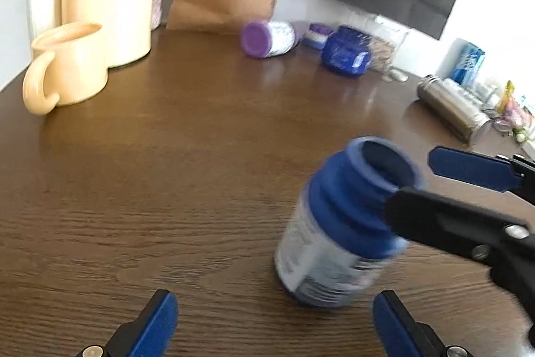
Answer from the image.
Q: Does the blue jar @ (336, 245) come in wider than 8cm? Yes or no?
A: no
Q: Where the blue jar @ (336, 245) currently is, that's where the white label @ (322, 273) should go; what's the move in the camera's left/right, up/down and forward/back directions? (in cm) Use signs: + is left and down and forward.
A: (-0.3, -1.6, -1.6)
